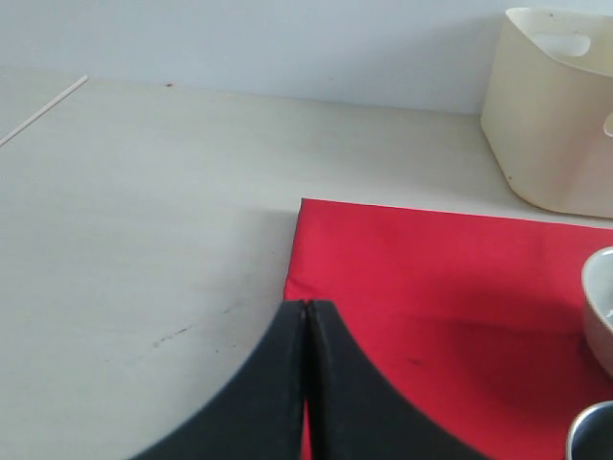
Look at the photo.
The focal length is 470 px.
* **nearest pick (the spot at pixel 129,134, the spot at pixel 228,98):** The spot at pixel 129,134.
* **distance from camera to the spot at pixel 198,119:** 595 millimeters.
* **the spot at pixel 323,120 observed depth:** 619 millimeters.
